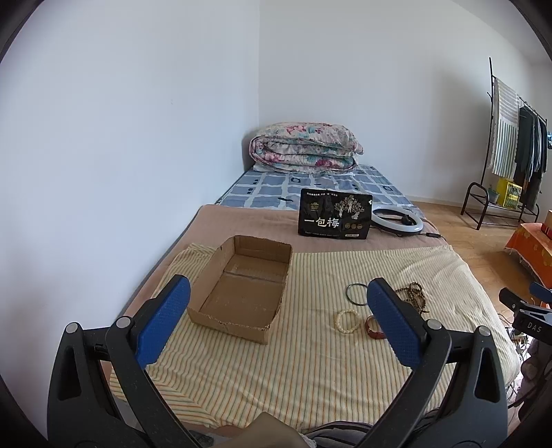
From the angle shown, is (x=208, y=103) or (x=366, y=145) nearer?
(x=208, y=103)

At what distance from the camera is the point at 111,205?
1.191 feet

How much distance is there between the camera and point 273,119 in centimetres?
169.8

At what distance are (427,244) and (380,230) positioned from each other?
0.196 meters

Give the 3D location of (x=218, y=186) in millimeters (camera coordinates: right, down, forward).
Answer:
(-282, -151, 999)

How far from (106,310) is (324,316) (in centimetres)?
49.0

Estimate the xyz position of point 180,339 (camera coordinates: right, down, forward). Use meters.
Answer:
(-0.189, 0.240, 0.337)

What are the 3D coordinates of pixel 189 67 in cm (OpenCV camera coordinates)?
(-30.4, -52.8, 56.2)

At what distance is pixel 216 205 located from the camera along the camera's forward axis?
84.4 cm

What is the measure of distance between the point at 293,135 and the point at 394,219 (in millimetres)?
806

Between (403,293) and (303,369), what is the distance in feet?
1.034

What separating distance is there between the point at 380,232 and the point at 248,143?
3.693ft

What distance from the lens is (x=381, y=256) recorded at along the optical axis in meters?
0.579

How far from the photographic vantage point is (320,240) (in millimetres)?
667

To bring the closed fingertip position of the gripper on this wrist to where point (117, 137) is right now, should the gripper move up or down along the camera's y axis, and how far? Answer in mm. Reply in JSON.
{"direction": "up", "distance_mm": 211}

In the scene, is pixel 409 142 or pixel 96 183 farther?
pixel 409 142

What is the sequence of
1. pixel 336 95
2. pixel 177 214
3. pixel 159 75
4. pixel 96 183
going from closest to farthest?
pixel 96 183, pixel 159 75, pixel 177 214, pixel 336 95

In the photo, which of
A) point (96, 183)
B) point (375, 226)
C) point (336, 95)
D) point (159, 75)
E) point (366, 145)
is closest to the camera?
point (96, 183)

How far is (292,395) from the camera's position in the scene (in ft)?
0.839

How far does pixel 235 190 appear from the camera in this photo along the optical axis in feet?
3.634

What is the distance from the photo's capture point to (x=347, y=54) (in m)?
1.350

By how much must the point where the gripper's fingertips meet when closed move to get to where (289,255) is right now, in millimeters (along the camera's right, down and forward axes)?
(34, 62, 406)

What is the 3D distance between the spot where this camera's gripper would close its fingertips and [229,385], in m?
0.291

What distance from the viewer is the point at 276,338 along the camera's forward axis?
36.1 cm

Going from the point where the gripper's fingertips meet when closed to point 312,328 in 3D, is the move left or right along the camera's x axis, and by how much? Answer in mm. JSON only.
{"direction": "right", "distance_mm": 71}

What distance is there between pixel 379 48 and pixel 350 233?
178.8 cm

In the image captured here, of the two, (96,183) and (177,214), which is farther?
(177,214)
